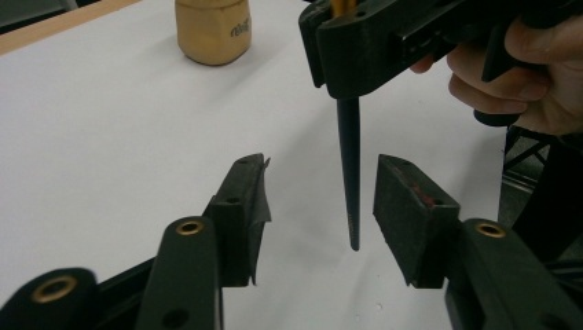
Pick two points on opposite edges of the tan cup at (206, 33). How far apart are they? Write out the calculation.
Actual span ≈ 7.7 cm
Edge pixels: (178, 33), (250, 33)
Span in pixels = 250 - 178 = 72 px
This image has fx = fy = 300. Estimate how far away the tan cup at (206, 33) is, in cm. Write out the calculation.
Depth = focal length * actual span / span in pixels = 300 * 7.7 / 72 = 32.1 cm
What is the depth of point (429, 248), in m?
0.08
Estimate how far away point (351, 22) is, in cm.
7.9
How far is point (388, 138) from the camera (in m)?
0.27
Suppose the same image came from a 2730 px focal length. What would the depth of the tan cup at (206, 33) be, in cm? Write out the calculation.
Depth = focal length * actual span / span in pixels = 2730 * 7.7 / 72 = 292.0 cm
